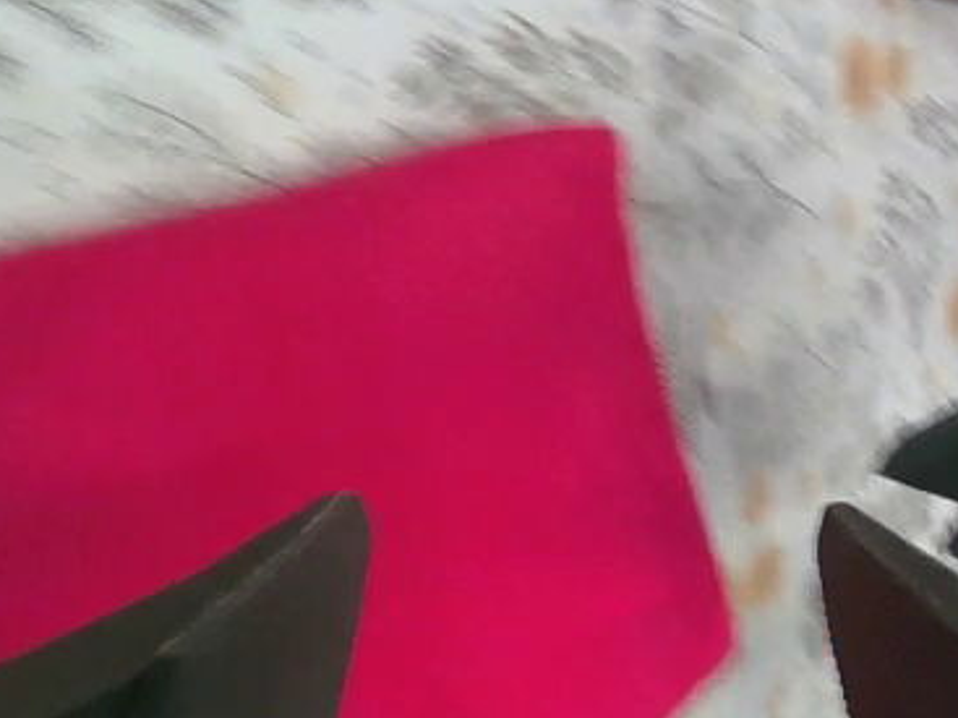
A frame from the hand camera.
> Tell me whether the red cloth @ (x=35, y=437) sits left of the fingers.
Yes.
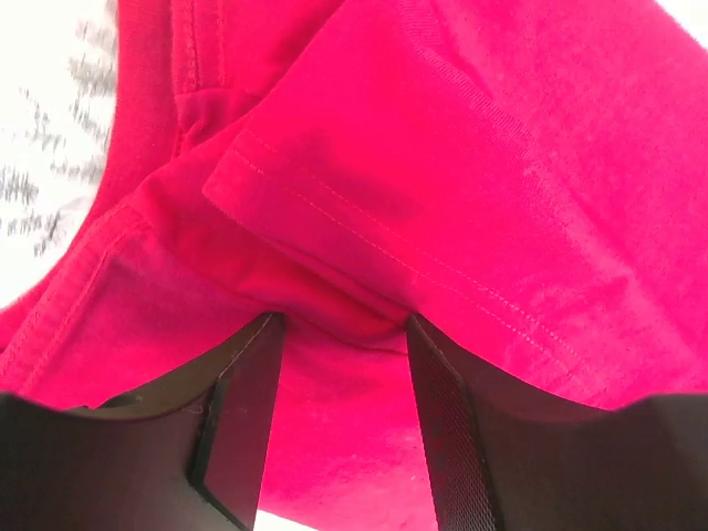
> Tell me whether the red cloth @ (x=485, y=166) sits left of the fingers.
No.
